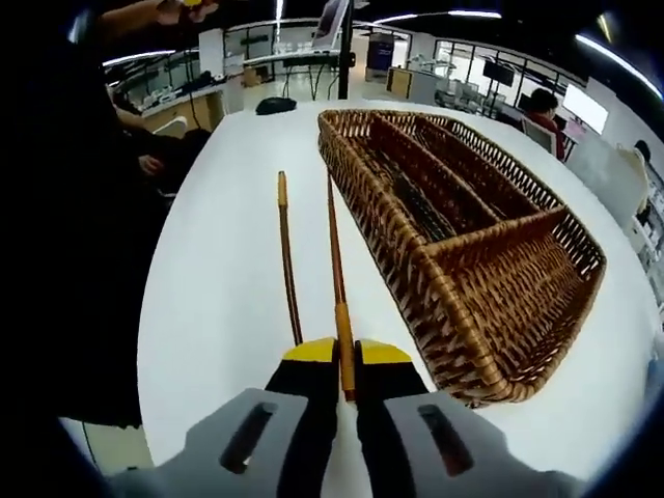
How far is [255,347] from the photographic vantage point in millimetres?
116

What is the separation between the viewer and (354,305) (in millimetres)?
140

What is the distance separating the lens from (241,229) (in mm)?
181

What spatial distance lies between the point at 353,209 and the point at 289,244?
63mm

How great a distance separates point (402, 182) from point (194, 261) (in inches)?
8.65

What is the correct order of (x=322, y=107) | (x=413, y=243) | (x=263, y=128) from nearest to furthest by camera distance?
(x=413, y=243)
(x=263, y=128)
(x=322, y=107)

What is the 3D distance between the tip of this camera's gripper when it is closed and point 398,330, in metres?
0.023

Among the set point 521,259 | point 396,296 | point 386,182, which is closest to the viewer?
point 396,296

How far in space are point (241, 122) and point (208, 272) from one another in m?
0.398

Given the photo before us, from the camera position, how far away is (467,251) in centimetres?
13.0

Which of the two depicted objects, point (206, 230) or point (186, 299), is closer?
point (186, 299)

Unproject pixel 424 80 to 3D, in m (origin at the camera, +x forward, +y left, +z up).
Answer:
(3.804, -1.837, 3.723)

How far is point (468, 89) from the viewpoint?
4132 millimetres

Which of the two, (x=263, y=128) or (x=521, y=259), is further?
(x=263, y=128)

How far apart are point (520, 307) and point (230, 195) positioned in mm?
302

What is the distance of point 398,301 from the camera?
13.7 centimetres

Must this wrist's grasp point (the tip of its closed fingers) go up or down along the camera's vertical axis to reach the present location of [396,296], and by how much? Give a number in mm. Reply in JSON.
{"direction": "up", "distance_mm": 19}

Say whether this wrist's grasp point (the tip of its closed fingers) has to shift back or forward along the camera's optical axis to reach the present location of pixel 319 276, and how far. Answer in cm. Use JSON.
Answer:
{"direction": "forward", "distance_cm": 2.6}

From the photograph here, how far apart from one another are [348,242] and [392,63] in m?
7.297

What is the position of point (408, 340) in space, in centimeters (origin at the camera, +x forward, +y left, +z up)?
(12.4, -4.0, -6.3)

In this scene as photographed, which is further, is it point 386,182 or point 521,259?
point 386,182

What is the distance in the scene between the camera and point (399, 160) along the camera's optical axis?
0.251 metres

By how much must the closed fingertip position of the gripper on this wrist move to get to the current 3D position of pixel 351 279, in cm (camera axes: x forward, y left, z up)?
(2.6, 0.7, 2.8)

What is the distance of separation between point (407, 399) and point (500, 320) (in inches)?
4.82

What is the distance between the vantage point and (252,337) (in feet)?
0.393

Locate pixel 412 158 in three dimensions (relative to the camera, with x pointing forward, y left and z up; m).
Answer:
(0.226, -0.075, 0.094)

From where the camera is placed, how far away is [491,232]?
0.409 ft
